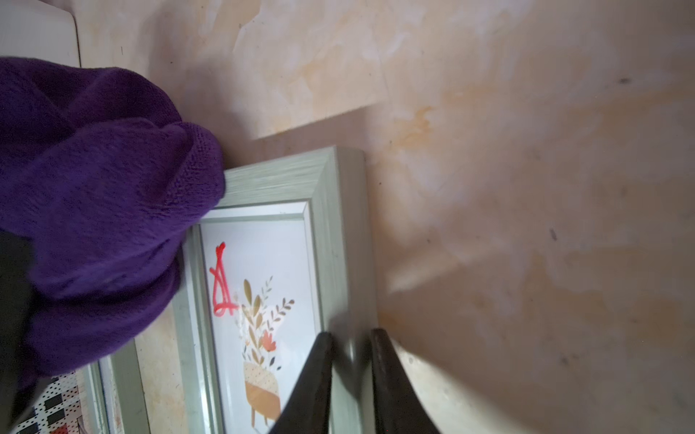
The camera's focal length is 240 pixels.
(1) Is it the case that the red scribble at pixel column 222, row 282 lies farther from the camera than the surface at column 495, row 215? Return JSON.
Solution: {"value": true}
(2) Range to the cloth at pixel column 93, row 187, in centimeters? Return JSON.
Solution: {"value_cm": 9.7}
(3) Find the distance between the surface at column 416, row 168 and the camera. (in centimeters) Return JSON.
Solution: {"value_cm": 9.1}
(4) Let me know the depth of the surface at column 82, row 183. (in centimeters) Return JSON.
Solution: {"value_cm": 9.6}
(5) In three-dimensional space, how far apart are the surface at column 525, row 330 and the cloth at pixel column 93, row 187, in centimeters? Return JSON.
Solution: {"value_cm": 16.6}
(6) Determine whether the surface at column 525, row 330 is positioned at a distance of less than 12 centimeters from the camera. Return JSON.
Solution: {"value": true}
